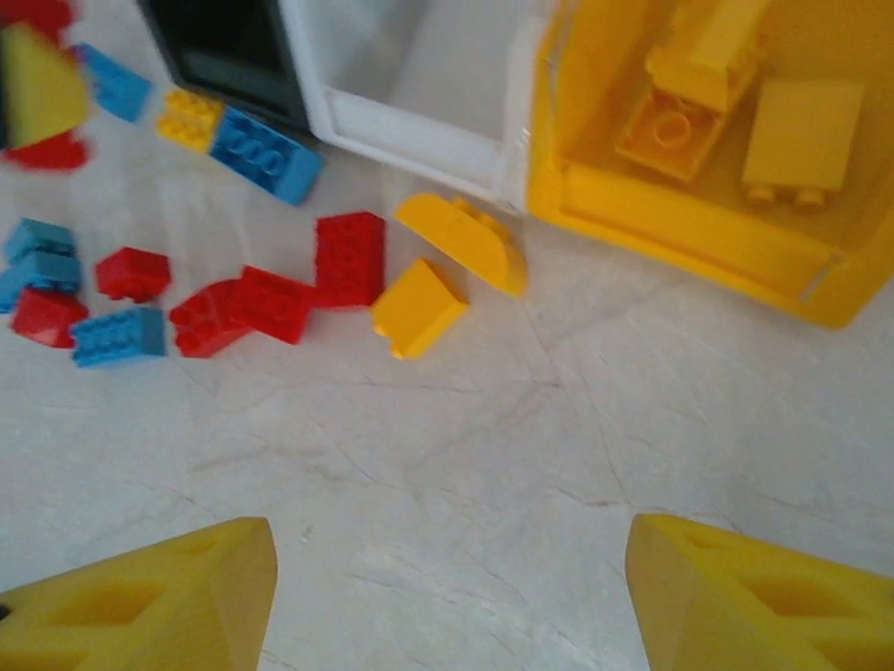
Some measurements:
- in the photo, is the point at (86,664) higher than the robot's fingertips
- No.
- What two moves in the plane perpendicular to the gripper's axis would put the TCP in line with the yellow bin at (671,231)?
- Right 80 mm, up 21 mm.
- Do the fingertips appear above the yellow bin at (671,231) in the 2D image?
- No.
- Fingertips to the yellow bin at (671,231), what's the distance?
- About 148 mm.
